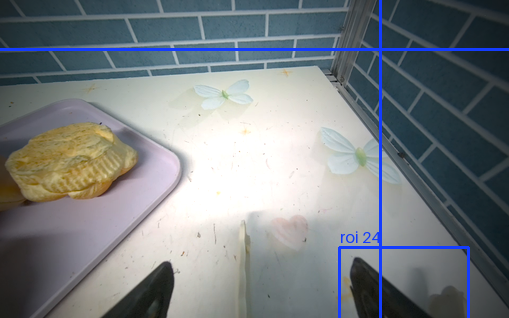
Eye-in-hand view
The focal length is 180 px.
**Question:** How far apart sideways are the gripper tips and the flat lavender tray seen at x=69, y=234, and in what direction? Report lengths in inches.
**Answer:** 6.9 in to the left

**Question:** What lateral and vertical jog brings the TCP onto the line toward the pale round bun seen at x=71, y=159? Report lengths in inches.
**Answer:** 6.2 in to the left, 0.9 in up

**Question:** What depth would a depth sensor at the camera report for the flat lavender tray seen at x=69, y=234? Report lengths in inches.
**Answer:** about 6.5 in

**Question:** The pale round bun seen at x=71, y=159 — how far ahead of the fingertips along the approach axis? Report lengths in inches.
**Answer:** about 3.1 in

